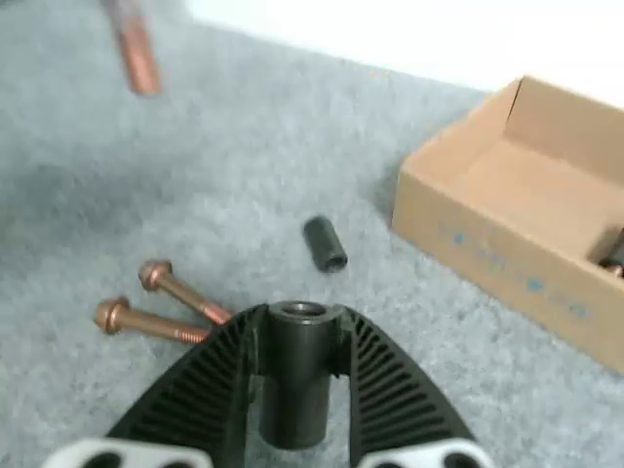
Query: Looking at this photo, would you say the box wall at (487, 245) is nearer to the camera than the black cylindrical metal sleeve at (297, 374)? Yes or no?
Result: no
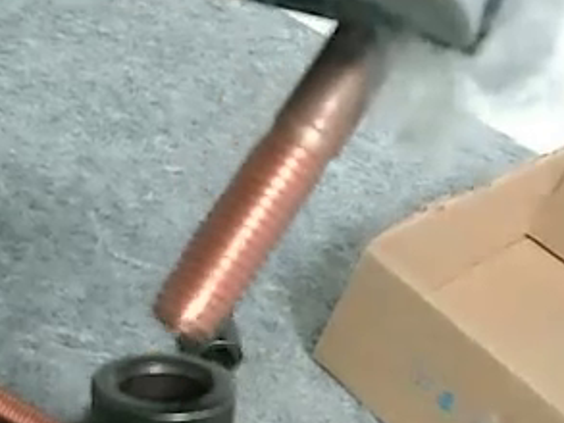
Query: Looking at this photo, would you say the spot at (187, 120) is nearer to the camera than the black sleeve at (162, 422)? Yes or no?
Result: no
